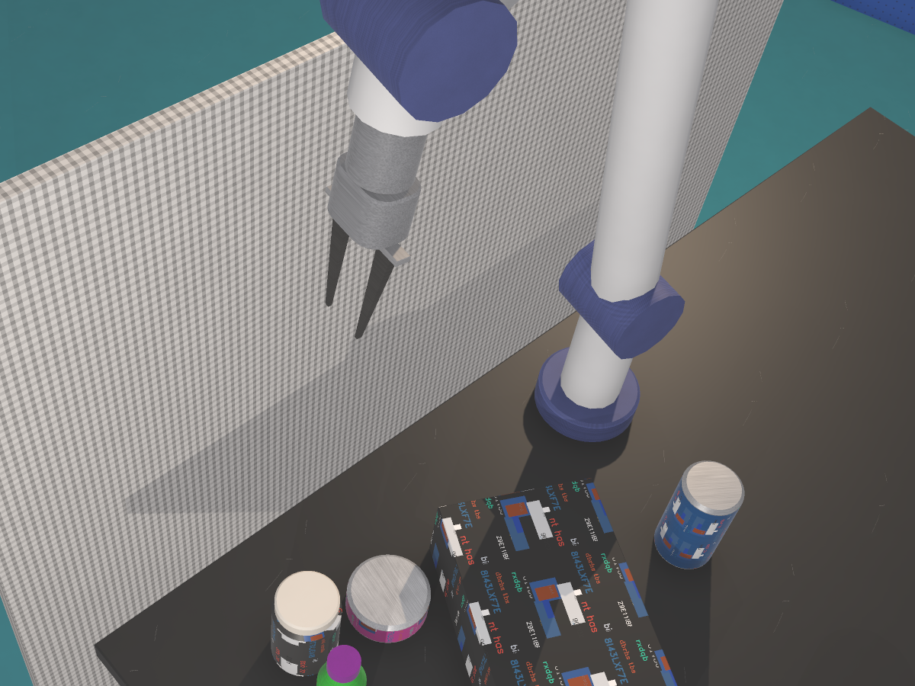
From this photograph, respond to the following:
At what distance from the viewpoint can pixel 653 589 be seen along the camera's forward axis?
1.292 meters

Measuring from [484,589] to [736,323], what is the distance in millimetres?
567

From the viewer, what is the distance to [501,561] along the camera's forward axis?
1.194 m

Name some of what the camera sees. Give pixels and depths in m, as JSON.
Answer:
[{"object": "jar", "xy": [305, 622], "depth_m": 1.107}]

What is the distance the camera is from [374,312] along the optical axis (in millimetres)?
1604

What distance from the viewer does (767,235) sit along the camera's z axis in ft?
5.443

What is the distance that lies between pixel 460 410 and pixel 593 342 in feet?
0.631

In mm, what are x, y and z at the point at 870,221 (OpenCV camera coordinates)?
(583, -172, 1703)

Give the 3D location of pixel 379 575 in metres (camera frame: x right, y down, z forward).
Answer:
(-0.079, 0.235, 1.224)

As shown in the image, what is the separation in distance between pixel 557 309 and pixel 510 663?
3.333 feet

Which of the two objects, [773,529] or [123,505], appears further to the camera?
[123,505]

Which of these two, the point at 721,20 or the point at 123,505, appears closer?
the point at 123,505

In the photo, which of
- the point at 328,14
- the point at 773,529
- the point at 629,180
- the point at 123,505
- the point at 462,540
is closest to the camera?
the point at 328,14

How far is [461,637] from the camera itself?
47.63 inches

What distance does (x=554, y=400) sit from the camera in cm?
139.1

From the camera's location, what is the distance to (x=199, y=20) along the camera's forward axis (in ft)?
9.173

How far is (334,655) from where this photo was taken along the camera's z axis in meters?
1.058

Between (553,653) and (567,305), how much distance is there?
40.28 inches
